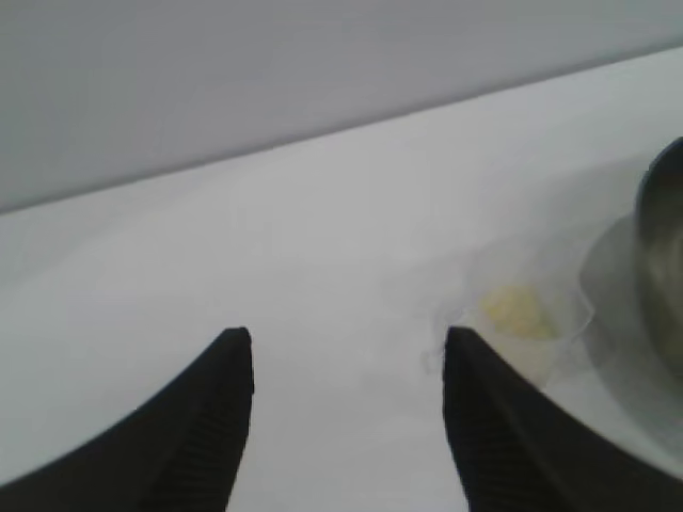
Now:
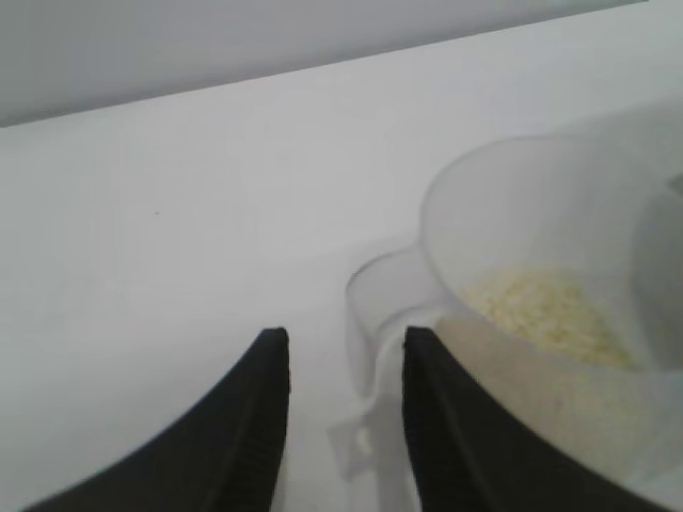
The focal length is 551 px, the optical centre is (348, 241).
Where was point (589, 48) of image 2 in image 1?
[590, 109]
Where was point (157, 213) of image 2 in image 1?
[315, 241]
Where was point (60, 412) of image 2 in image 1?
[292, 350]
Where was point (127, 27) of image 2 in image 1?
[283, 112]
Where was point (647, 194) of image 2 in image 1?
[599, 235]
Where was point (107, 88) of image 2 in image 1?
[267, 145]
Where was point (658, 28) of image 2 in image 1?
[645, 88]
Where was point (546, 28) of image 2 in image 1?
[563, 87]
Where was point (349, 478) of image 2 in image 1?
[427, 384]
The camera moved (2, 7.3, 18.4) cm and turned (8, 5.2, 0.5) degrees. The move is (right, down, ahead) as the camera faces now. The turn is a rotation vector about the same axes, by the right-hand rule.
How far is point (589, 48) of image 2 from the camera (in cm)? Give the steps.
Match in image 1: (590, 109)
Lens distortion: small
Corrected for the turn = (590, 109) rotated by (-8, -5.2, -0.5) degrees = (527, 190)
Parallax in y = 190 − 48 = 142 px
Pixels from centre = 190 − 241 = -51 px
Depth = (focal length × move down − pixels from centre × move ahead) ÷ parallax = (551 × 7.3 − (-51) × 18.4) ÷ 142 = (4022.3 − (-938.4)) ÷ 142 = 4960.7 ÷ 142 = 34.9 cm
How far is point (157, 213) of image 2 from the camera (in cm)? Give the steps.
Match in image 1: (315, 241)
Lens distortion: small
Corrected for the turn = (315, 241) rotated by (-8, -5.2, -0.5) degrees = (264, 319)
Parallax in x = 264 − 157 = 107 px
Pixels from centre = 264 − 348 = -84 px
Depth = (focal length × move right − pixels from centre × move ahead) ÷ parallax = (551 × 2 − (-84) × 18.4) ÷ 107 = (1102 − (-1545.6)) ÷ 107 = 2647.6 ÷ 107 = 24.7 cm
